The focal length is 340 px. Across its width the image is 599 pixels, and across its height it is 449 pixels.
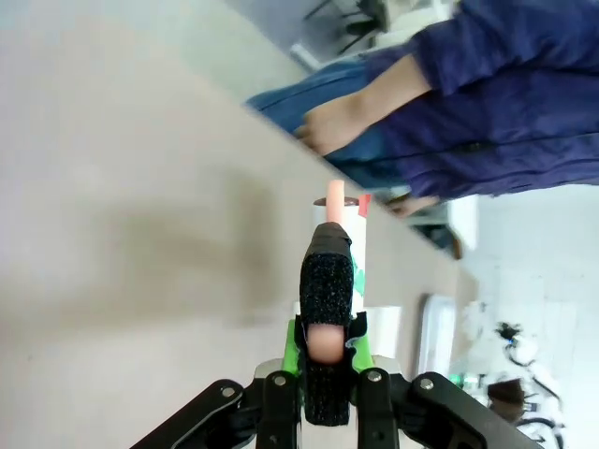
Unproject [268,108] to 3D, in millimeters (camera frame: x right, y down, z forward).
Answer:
(-69, -265, 713)

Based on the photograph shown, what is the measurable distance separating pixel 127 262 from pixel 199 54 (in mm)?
1326

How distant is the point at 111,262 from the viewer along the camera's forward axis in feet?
0.65

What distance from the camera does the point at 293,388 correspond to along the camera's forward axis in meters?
0.09

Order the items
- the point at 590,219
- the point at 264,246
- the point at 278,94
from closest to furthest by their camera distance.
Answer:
the point at 264,246, the point at 278,94, the point at 590,219

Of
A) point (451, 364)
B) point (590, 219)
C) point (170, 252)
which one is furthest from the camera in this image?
point (590, 219)

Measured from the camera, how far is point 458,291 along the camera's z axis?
2010 millimetres

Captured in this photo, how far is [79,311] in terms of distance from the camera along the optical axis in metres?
0.18

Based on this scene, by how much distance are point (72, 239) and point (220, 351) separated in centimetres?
15.4

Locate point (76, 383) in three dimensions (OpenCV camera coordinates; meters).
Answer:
(-0.144, 0.100, 0.169)

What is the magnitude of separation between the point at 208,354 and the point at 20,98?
235 mm

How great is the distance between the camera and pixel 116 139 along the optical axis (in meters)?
0.20

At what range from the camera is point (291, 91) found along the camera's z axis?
68.3 cm

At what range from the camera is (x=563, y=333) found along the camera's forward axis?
2.55m

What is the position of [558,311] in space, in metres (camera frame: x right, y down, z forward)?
(2.616, 0.829, 2.645)

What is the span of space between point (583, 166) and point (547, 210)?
327.2cm

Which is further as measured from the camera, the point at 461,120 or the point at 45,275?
the point at 461,120

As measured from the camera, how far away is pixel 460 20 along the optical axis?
14.53 inches

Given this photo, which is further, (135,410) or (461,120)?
(461,120)

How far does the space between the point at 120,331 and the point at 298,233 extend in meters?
0.21

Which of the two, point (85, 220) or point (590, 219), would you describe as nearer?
point (85, 220)

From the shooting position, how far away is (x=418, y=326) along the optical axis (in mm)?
707

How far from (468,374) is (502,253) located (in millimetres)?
1462
